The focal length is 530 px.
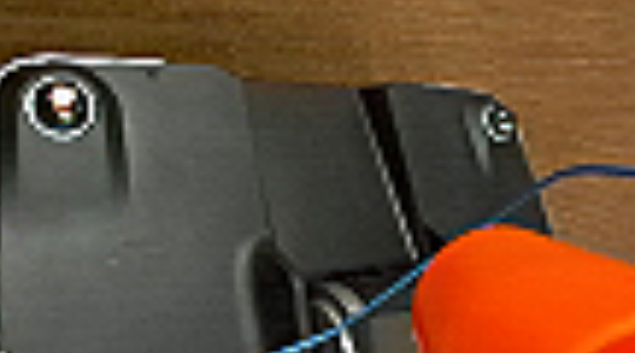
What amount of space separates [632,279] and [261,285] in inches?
15.55

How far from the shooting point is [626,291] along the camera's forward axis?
0.108 meters

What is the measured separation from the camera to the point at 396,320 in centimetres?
41.5

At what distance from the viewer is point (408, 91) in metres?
0.683

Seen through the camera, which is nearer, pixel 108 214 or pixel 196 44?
pixel 108 214

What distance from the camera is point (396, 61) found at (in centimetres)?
95.3

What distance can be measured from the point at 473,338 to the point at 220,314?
37.1cm

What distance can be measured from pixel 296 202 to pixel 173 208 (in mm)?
147

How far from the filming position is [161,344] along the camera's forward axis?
1.446 feet

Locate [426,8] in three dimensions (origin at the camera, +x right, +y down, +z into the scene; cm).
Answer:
(20.4, -31.4, 98.8)

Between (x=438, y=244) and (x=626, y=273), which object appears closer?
(x=626, y=273)

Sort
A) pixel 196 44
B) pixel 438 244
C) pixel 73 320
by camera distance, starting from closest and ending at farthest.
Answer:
pixel 73 320 → pixel 438 244 → pixel 196 44

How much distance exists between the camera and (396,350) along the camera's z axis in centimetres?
41.0

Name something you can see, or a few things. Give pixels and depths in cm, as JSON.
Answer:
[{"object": "orange bowl", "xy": [596, 344], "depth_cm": 9.9}]

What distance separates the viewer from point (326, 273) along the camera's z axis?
0.561 m

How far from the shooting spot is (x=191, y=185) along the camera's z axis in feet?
1.635

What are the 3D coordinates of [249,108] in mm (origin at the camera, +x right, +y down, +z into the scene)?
(-77, -78, 618)

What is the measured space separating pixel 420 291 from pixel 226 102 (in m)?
0.415
